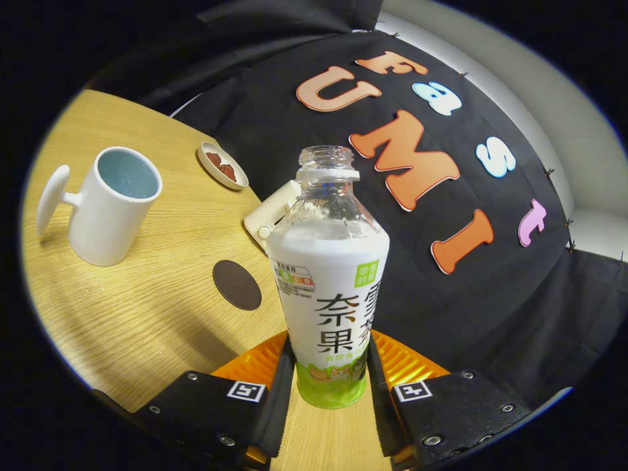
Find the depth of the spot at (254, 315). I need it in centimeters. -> In camera coordinates, the spot at (254, 315) has a depth of 28.4 centimeters.
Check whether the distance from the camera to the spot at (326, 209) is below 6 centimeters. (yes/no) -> No
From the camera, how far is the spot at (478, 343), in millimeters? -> The spot at (478, 343) lies at roughly 642 millimeters from the camera.
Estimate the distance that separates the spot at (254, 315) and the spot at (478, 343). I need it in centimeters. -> In the real scene, the spot at (254, 315) and the spot at (478, 343) are separated by 101.1 centimeters, point to point.
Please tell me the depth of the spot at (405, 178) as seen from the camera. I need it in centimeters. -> The camera is separated from the spot at (405, 178) by 63.1 centimeters.
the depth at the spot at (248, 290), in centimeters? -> In this image, the depth of the spot at (248, 290) is roughly 31.7 centimeters.
